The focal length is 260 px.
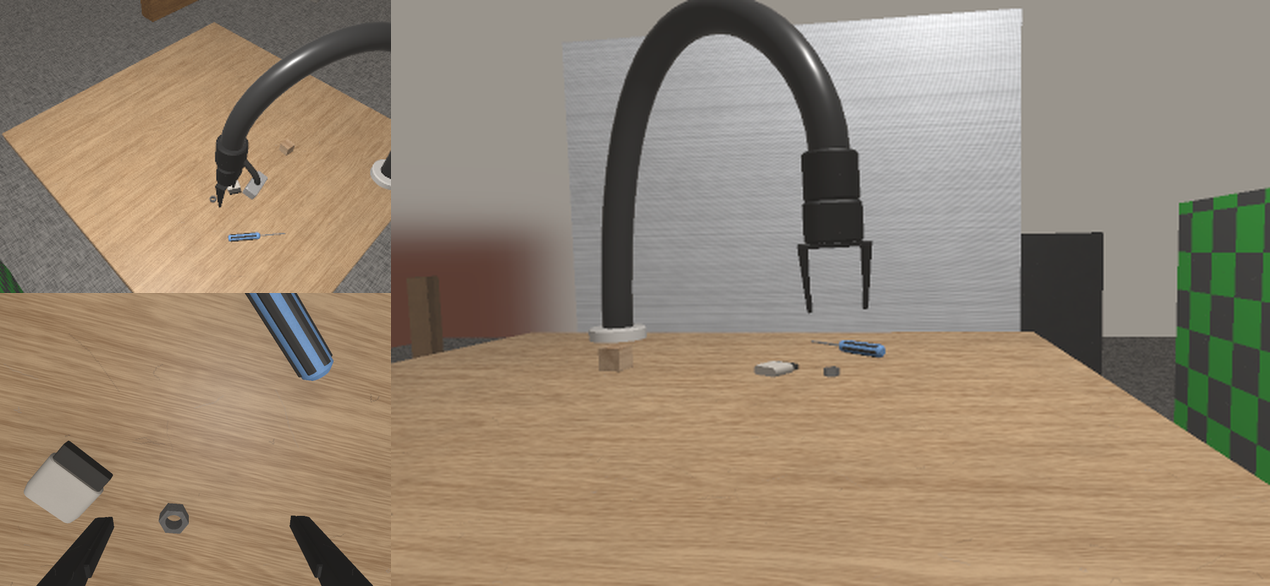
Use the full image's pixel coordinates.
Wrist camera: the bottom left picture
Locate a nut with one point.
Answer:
[173,524]

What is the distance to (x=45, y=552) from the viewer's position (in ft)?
0.57

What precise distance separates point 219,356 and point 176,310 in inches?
1.21

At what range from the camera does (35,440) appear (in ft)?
0.49

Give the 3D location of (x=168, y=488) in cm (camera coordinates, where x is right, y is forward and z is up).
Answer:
(-1.7, 16.1, -3.0)

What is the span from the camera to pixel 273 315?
0.12 metres

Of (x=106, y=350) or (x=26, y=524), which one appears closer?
(x=106, y=350)

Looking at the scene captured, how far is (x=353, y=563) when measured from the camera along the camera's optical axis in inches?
7.25

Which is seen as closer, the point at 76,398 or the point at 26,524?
the point at 76,398

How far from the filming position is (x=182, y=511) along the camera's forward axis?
15.8 cm

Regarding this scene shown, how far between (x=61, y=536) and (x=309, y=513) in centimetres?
16.2

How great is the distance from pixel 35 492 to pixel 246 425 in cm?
12.5

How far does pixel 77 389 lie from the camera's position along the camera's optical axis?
5.54 inches

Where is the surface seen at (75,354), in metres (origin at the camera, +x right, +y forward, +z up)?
(-0.062, 0.135, 0.044)

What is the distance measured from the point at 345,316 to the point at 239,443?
0.08 m

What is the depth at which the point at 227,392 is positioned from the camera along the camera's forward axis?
0.14 meters

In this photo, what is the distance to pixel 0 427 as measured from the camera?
146 millimetres

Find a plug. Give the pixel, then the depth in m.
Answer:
[67,483], 0.146 m
